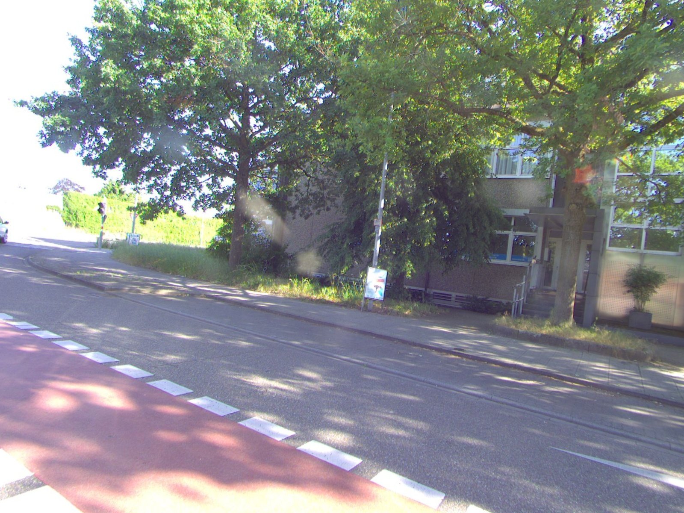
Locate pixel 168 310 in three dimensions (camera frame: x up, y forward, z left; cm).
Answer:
(-119, 980, 396)

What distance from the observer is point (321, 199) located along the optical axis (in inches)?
876

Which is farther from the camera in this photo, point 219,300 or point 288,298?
point 288,298

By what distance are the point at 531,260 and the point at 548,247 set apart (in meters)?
0.95

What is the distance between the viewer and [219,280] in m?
15.3

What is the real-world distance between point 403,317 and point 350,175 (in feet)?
14.3

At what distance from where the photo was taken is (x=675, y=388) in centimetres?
688

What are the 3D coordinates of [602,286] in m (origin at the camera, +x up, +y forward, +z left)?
(-1.14, 16.33, -10.37)

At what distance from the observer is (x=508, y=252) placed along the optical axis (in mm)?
18713

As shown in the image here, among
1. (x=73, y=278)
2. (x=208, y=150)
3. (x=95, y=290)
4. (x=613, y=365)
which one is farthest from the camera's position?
(x=208, y=150)

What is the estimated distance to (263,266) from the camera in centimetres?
1915

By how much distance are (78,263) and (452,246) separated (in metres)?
14.7

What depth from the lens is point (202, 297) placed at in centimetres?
1194

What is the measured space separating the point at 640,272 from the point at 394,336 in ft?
33.7

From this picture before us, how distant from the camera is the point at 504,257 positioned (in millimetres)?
18850

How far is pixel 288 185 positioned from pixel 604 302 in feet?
49.0

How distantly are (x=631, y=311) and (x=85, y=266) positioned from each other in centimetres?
1958

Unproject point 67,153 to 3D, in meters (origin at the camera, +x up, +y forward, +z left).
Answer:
(3.36, 14.86, 9.33)

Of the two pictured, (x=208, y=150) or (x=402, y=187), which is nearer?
(x=402, y=187)

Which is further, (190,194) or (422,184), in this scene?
(190,194)

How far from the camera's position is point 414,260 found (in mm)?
13864

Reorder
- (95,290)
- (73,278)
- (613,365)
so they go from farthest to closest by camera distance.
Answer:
(73,278) > (95,290) > (613,365)

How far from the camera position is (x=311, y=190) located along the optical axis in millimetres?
21705
